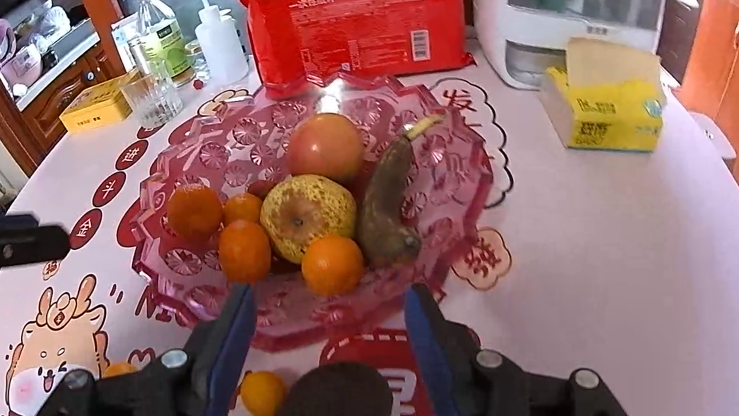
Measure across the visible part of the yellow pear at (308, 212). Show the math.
Real size ≈ 6.6 cm
Edge pixels: (267, 234), (349, 191)
Size in the image = √((349 − 267)² + (234 − 191)²) = 93 px
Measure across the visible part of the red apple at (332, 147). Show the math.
Real size ≈ 6.6 cm
Edge pixels: (289, 139), (364, 154)
Size in the image = √((364 − 289)² + (154 − 139)²) = 76 px
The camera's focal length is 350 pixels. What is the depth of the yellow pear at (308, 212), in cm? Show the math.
Depth = focal length × real size / size in the image = 350 × 6.6 / 93 = 24.8 cm
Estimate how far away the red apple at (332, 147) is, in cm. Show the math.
Depth = focal length × real size / size in the image = 350 × 6.6 / 76 = 30.4 cm
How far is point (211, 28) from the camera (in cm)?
46.3
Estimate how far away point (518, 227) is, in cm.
26.2
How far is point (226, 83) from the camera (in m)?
0.528
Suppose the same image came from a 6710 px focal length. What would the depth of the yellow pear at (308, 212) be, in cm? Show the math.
Depth = focal length × real size / size in the image = 6710 × 6.6 / 93 = 476.2 cm
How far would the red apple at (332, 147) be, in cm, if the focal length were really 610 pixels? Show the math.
Depth = focal length × real size / size in the image = 610 × 6.6 / 76 = 53.0 cm
